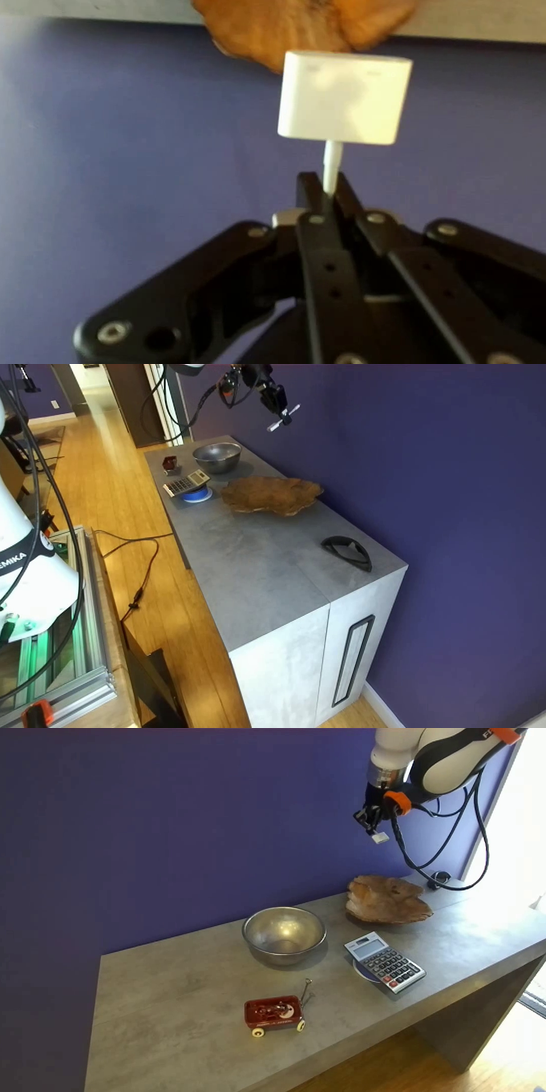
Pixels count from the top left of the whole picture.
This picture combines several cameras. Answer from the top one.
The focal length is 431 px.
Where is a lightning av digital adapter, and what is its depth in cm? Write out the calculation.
Position in the image: (345, 98)
Endpoints: (279, 120), (397, 131)
Size in the image = sqrt((397 - 279)^2 + (131 - 120)^2) = 119 px
Actual size ≈ 3.6 cm
Depth = focal length * actual size / size in the image = 431 * 3.6 / 119 = 13.0 cm
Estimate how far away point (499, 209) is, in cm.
25.8
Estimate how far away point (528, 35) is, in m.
0.323
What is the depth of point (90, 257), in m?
0.284
